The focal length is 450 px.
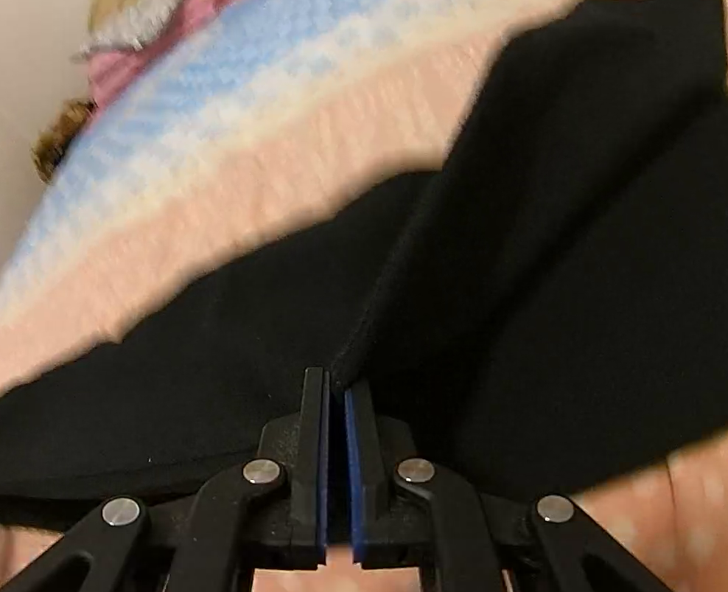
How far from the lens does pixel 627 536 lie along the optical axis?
0.104 meters

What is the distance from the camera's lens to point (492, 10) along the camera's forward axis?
1.017 feet

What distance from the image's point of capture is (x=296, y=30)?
1.769 feet

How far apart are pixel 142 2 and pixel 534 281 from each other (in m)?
1.453

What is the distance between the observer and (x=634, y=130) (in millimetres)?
157

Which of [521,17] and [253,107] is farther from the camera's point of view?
[253,107]

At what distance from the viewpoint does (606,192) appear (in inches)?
6.21

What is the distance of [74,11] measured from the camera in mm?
1273

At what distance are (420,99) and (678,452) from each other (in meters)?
0.257

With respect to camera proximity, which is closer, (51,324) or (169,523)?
(169,523)

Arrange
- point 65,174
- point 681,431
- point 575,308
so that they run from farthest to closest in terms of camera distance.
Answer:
point 65,174 > point 575,308 > point 681,431

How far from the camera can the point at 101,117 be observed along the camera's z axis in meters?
1.109

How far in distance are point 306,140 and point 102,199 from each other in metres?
0.413

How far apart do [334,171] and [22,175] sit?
2.042 m

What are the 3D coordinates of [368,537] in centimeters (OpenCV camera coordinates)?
(0.1, 3.9, 6.6)

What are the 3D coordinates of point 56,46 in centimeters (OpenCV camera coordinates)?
(-128.4, -103.7, 135.8)

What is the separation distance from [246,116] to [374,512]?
0.443 metres

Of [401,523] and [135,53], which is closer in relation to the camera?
[401,523]

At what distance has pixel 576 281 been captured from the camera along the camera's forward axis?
0.149 metres

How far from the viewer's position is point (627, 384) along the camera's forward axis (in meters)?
0.125

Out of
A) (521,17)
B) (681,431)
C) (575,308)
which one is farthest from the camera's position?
(521,17)

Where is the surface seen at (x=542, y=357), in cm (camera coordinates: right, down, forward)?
(5.9, 2.1, 14.2)
